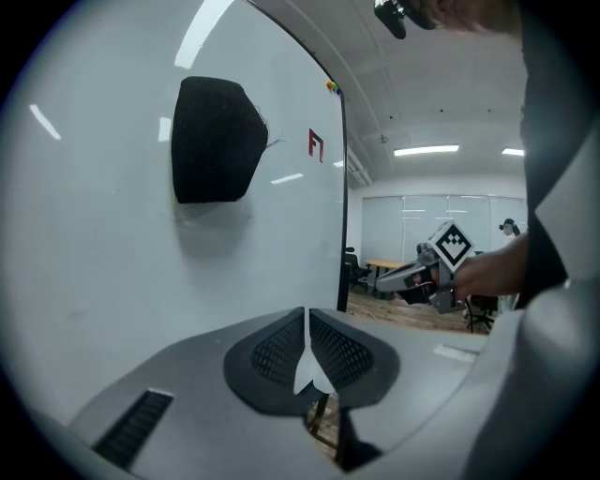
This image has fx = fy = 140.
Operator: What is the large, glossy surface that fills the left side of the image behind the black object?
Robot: It is a whiteboard.
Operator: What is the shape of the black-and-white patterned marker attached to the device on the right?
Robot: Square
Operator: what is distance of the spot near (x=217, y=139) to the camera
Use feet.
Robot: 0.3 feet.
Operator: the depth at the spot at pixel (x=363, y=168)? Use feet.
Robot: 8.8 feet.
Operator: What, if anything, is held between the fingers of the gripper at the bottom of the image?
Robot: Nothing
